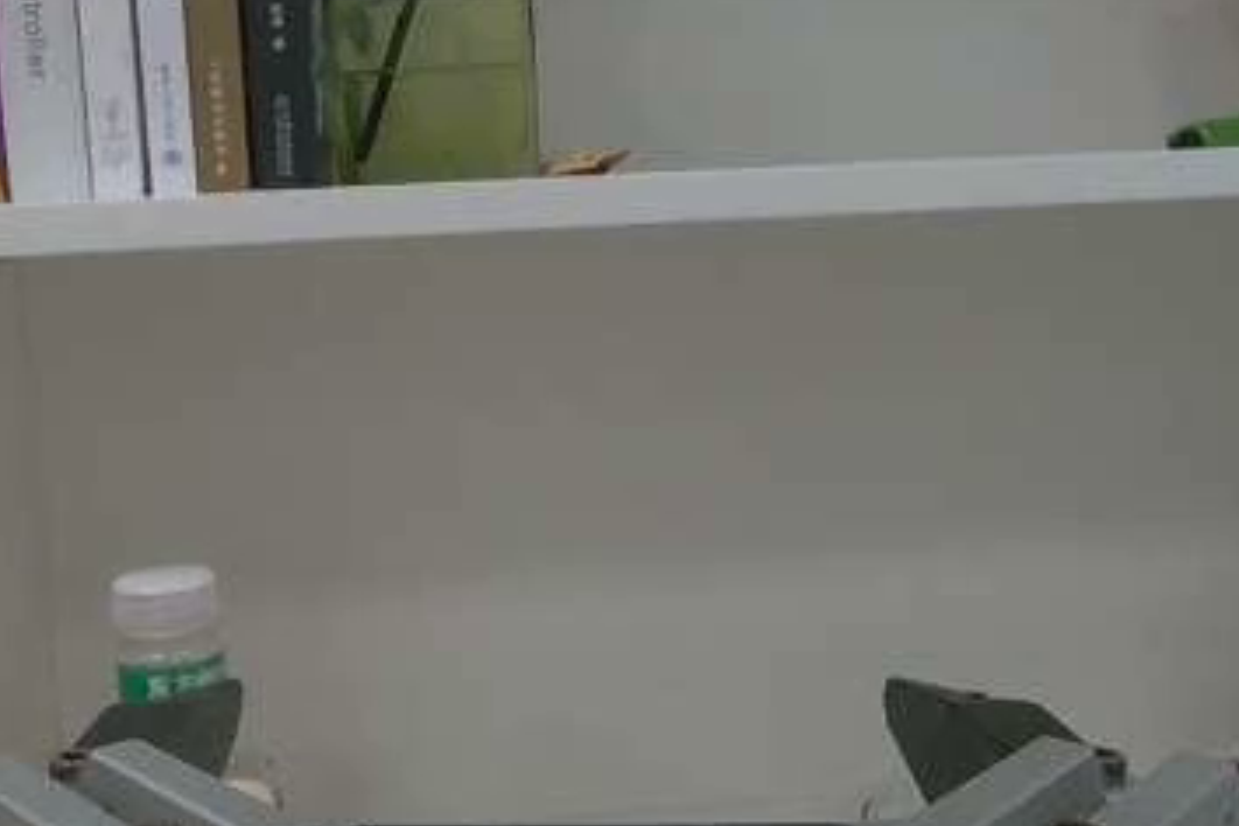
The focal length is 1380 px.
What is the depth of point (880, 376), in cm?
76.2
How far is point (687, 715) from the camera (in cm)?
77.4
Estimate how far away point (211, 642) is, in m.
0.53
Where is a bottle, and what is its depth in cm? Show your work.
Pixel: (159, 607)
Edge pixels: (116, 638), (221, 628)
Size in the image = √((221 − 116)² + (638 − 628)²) = 105 px
True size ≈ 3.9 cm
Depth = focal length × true size / size in the image = 1380 × 3.9 / 105 = 51.3 cm
